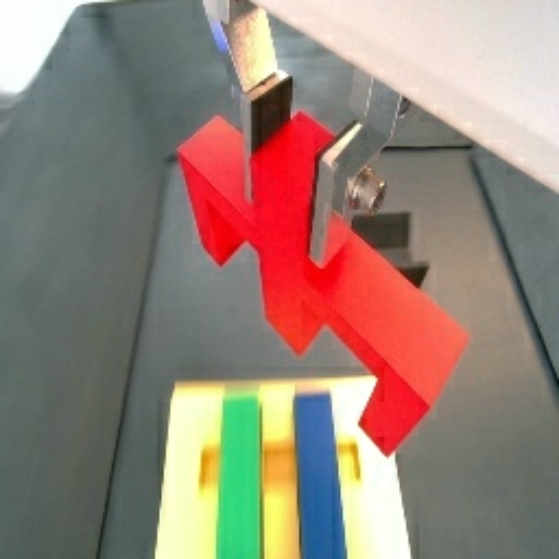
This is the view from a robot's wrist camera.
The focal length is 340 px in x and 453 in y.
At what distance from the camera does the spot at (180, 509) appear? 323 mm
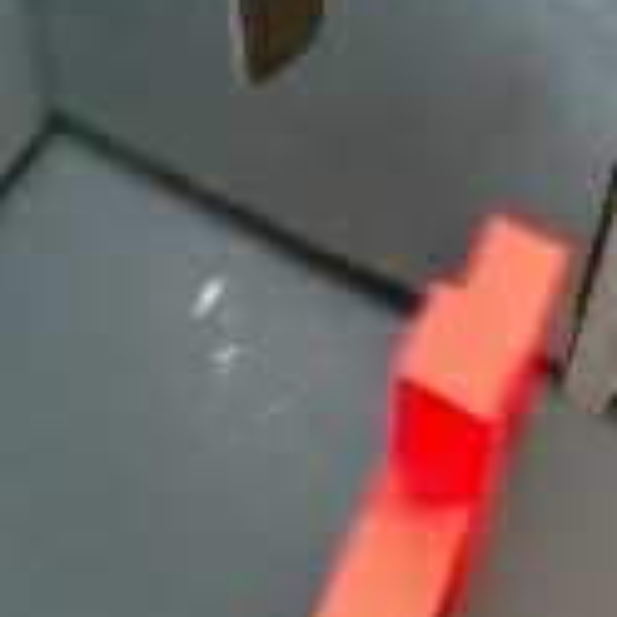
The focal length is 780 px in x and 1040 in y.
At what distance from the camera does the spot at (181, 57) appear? 398 mm
